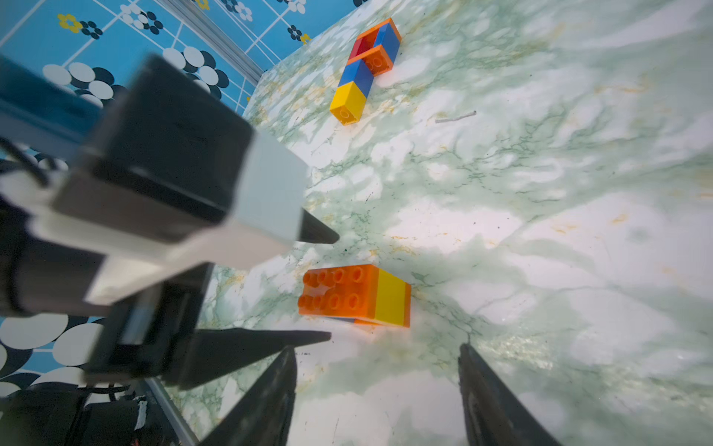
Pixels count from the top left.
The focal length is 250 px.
Input: Before I pick it up, is the yellow brick at column 350, row 99 wider than 3 centimeters? Reply YES or NO.
Output: YES.
Input: Can you tell how far the orange block at column 360, row 293 is from the camera (cm)? Digits only.
Output: 15.9
Input: how far away is the orange block at column 360, row 293 from the yellow brick at column 350, row 99
Report lengths in cm. Digits only.
Output: 26.3
Input: What depth would a depth sensor at the camera report for the yellow brick at column 350, row 99 (cm)? Digits only.
Output: 33.5
Input: Longest side of the orange block at column 360, row 293 — how long (cm)? Digits only.
Output: 8.2
